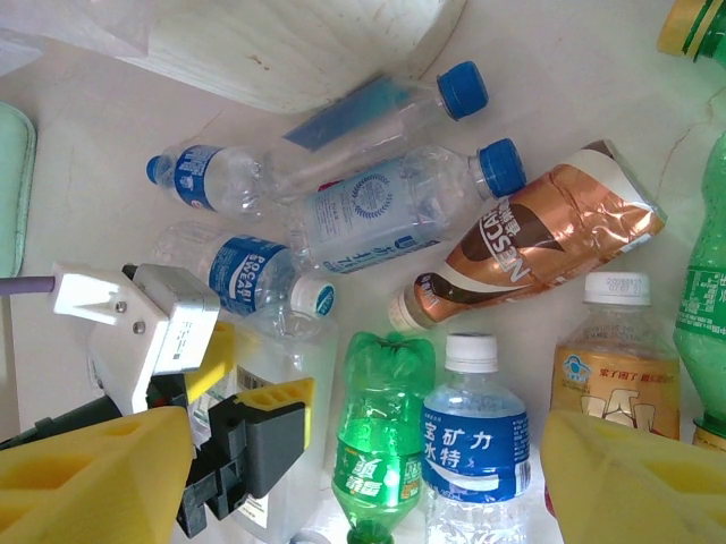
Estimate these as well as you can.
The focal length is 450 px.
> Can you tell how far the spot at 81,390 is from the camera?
Roughly 22 inches from the viewpoint.
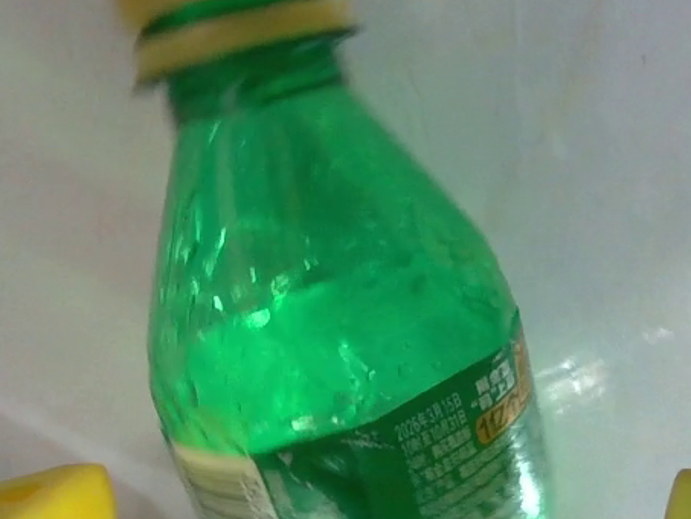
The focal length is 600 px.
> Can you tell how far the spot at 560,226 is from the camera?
Roughly 5 inches from the viewpoint.
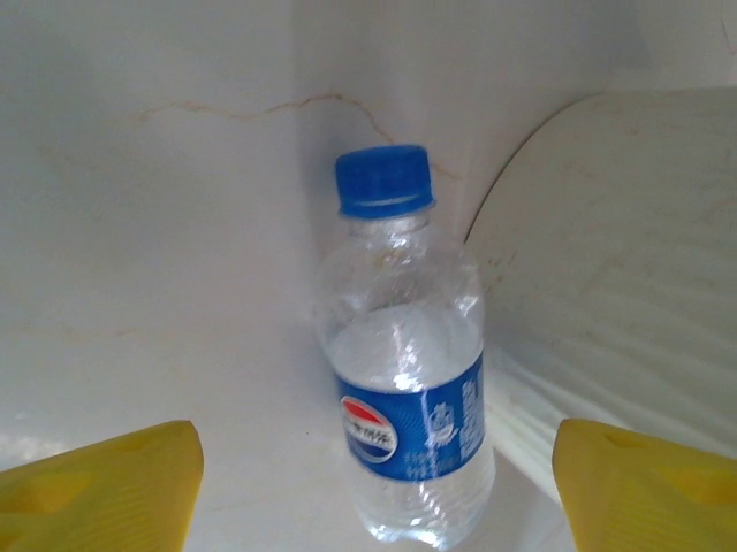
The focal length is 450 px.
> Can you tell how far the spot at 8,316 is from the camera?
Roughly 5 inches from the viewpoint.
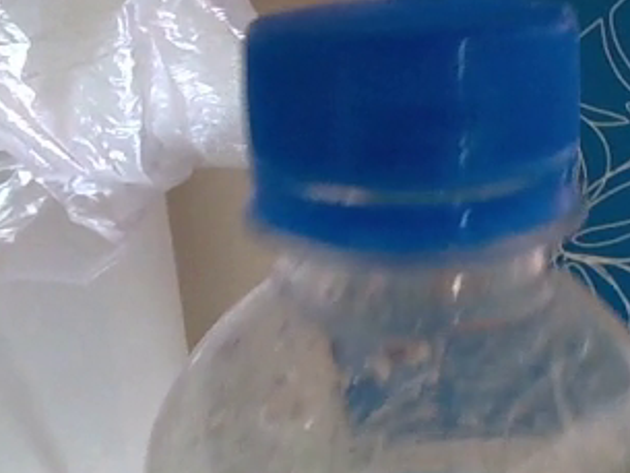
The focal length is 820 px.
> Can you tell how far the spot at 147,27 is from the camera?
Roughly 6 inches from the viewpoint.
